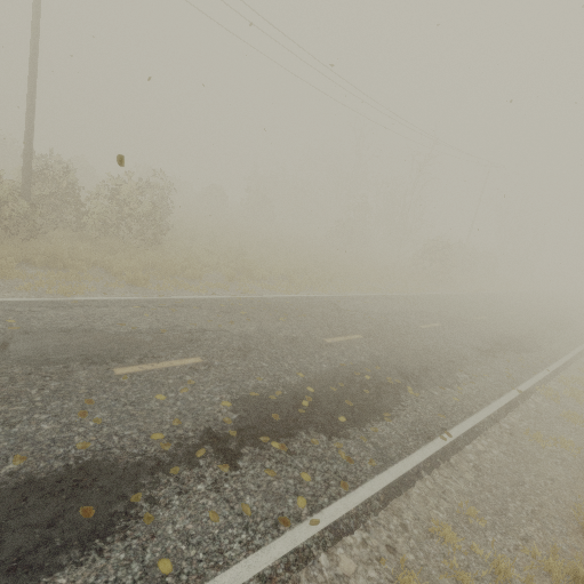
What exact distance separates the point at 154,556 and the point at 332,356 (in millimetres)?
5574

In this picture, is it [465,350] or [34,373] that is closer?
[34,373]

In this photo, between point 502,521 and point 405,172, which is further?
point 405,172

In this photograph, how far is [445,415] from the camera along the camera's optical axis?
731 cm

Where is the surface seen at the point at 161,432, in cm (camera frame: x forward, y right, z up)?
(501, -170, -183)

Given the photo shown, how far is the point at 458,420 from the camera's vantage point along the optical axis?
729 centimetres

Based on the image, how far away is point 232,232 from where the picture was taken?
83.0 feet

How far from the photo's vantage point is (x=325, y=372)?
7.75m

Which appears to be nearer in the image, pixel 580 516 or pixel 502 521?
pixel 502 521

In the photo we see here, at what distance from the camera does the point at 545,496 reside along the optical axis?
19.3 ft

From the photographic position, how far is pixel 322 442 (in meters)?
5.61

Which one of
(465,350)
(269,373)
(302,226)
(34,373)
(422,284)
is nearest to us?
(34,373)

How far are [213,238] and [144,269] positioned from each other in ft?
27.4

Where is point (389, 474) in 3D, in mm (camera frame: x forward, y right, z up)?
(5339, 1406, -2612)

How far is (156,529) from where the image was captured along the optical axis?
3793 mm

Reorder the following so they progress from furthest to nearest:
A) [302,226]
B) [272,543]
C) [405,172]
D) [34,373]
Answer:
[405,172]
[302,226]
[34,373]
[272,543]

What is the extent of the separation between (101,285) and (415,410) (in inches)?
342

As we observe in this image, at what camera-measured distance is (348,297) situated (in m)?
14.9

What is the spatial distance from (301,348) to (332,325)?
93.3 inches

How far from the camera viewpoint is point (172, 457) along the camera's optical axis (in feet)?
15.3

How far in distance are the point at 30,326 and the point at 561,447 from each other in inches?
420

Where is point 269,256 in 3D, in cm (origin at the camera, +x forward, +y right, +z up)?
(1993, -121, 197)
